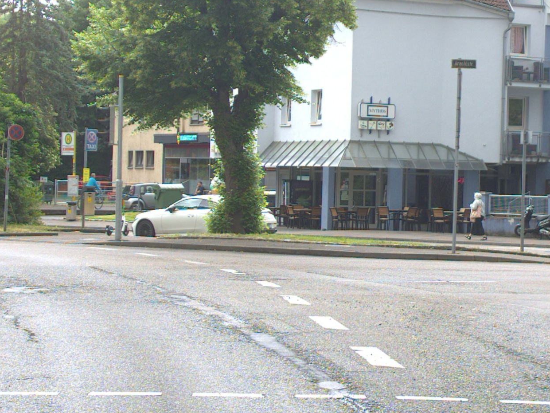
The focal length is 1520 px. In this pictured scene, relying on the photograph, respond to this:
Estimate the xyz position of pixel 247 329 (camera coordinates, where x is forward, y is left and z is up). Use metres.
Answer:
(15.48, 0.27, -1.24)

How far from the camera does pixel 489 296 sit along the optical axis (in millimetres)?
21293

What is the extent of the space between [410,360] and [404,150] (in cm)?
4431

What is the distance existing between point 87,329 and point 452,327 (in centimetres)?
393

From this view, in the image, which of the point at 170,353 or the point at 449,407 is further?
the point at 170,353

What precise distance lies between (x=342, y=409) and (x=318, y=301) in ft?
29.4

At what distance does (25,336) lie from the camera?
568 inches

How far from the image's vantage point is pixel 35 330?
1491 centimetres

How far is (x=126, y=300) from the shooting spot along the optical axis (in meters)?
18.5

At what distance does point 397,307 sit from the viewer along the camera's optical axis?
61.0 feet

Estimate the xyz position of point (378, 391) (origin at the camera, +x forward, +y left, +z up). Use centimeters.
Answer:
(1086, -74, -131)

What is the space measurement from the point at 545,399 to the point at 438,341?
3.71m

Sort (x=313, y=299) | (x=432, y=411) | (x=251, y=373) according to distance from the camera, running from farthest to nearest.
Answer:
(x=313, y=299) → (x=251, y=373) → (x=432, y=411)

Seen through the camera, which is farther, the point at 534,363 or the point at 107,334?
the point at 107,334

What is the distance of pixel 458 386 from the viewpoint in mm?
11320

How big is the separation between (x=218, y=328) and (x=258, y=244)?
1866cm

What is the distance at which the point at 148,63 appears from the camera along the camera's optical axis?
1509 inches

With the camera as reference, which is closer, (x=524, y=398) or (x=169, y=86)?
(x=524, y=398)

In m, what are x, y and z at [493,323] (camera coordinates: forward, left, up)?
(16.93, -2.45, -1.30)

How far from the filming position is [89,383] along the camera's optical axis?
11.1 meters

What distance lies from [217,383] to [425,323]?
5.78 meters

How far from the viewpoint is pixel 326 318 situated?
1665 centimetres

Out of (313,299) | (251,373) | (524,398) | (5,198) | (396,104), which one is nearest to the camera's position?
(524,398)
